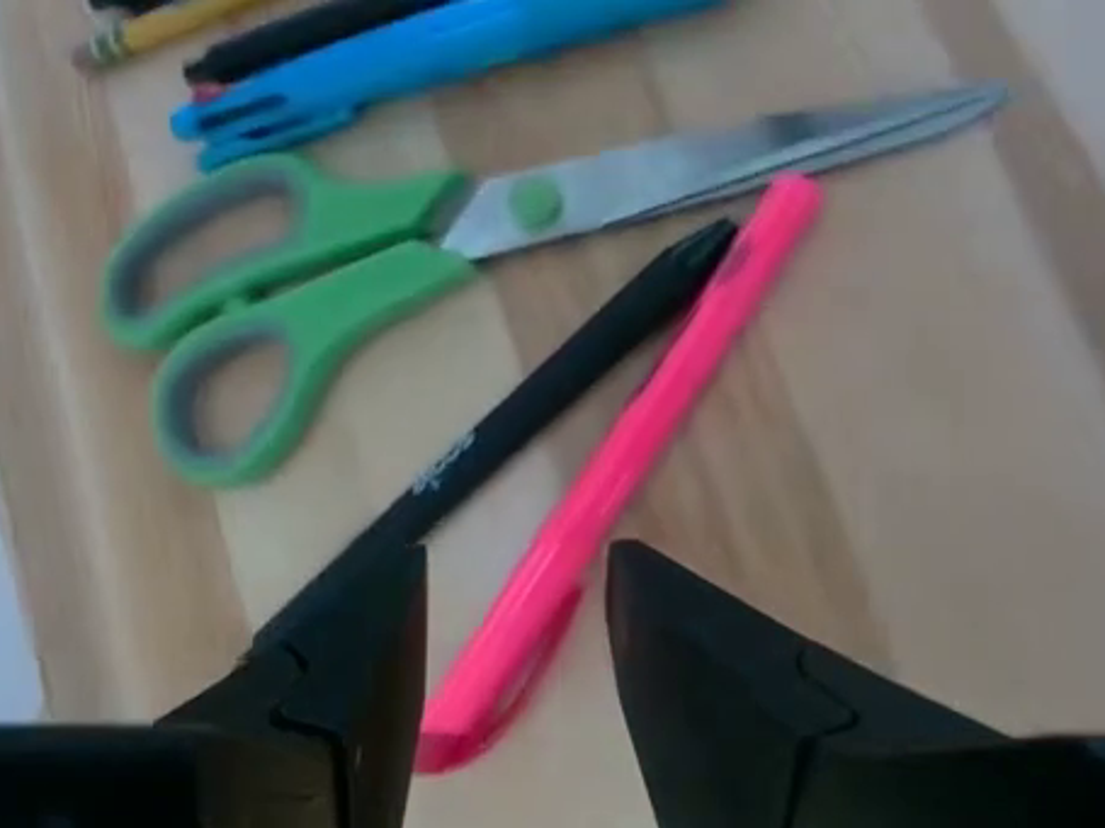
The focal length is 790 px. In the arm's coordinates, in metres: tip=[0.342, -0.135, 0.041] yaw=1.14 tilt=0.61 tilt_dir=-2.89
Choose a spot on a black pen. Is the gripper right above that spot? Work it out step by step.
Black pen: at (503, 426)
Where the gripper would land: (598, 569)
Gap right in the picture ≈ -0.019 m
Gap up in the picture ≈ 0.029 m
Picture right, in the arm's axes = (cos(yaw), sin(yaw)) = (cos(1.14), sin(1.14)) = (0.418, 0.909)
Picture up, in the arm's axes = (-sin(yaw), cos(yaw)) = (-0.909, 0.418)
Move = gap right * picture right + gap up * picture up = -0.019 * (0.418, 0.909) + 0.029 * (-0.909, 0.418) = (-0.034, -0.005) m
Goal = tip + move = (0.342, -0.135) + (-0.034, -0.005) = (0.308, -0.140) m
Distance to move = sqrt((-0.034)^2 + (-0.005)^2) = 0.034 m
Lined up (within 0.02 m)? 0.034 >= 0.02, so no
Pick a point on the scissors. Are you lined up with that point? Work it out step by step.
Scissors: at (394, 256)
Where the gripper would land: (598, 569)
Gap right in the picture ≈ -0.042 m
Gap up in the picture ≈ 0.067 m
Picture right, in the arm's axes = (cos(yaw), sin(yaw)) = (cos(1.14), sin(1.14)) = (0.418, 0.909)
Picture up, in the arm's axes = (-sin(yaw), cos(yaw)) = (-0.909, 0.418)
Move = gap right * picture right + gap up * picture up = -0.042 * (0.418, 0.909) + 0.067 * (-0.909, 0.418) = (-0.078, -0.010) m
Goal = tip + move = (0.342, -0.135) + (-0.078, -0.010) = (0.264, -0.145) m
Distance to move = sqrt((-0.078)^2 + (-0.010)^2) = 0.079 m
Lined up (within 0.02 m)? 0.079 >= 0.02, so no
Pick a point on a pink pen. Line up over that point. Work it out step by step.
Pink pen: at (625, 462)
Where the gripper would land: (598, 569)
Gap right in the picture ≈ 0.006 m
Gap up in the picture ≈ 0.020 m
Picture right, in the arm's axes = (cos(yaw), sin(yaw)) = (cos(1.14), sin(1.14)) = (0.418, 0.909)
Picture up, in the arm's axes = (-sin(yaw), cos(yaw)) = (-0.909, 0.418)
Move = gap right * picture right + gap up * picture up = 0.006 * (0.418, 0.909) + 0.020 * (-0.909, 0.418) = (-0.016, 0.014) m
Goal = tip + move = (0.342, -0.135) + (-0.016, 0.014) = (0.326, -0.121) m
Distance to move = sqrt((-0.016)^2 + 0.014^2) = 0.021 m
Lined up before moving (within 0.02 m)? 0.021 >= 0.02, so no
